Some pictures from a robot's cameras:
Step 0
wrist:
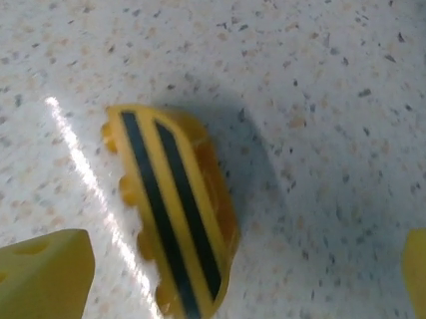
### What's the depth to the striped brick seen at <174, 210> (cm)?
10.1 cm

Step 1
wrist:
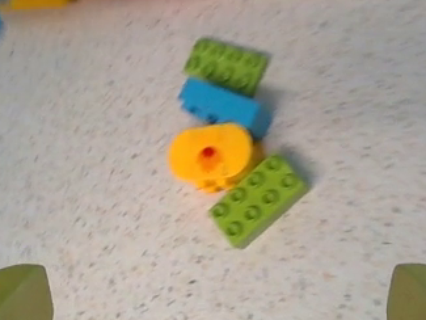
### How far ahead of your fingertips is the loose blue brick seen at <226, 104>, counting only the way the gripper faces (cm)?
25.6 cm

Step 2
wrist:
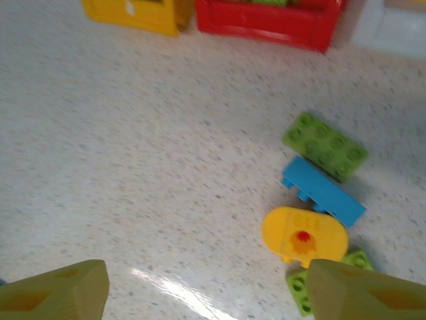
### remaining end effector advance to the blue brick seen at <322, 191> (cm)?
11.0 cm

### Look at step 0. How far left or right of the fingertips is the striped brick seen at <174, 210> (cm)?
1.8 cm to the left

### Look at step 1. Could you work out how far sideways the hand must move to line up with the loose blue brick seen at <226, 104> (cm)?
0.8 cm to the right

